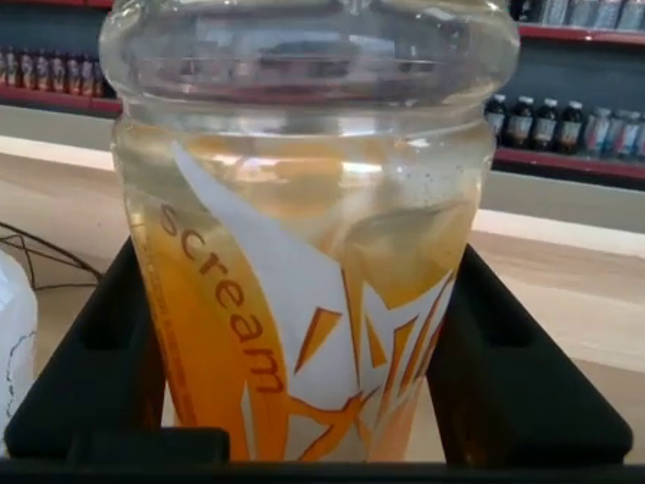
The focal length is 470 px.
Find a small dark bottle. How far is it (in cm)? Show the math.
Location: (547, 114)
Endpoints: (539, 150), (550, 100)
Apparent span = √((550 − 539)² + (150 − 100)²) = 51 px
Physical span ≈ 18.2 cm
Distance = focal length × physical span / apparent span = 470 × 18.2 / 51 = 167.7 cm
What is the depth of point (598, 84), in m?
1.752
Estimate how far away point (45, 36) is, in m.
2.203
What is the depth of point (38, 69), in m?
2.066
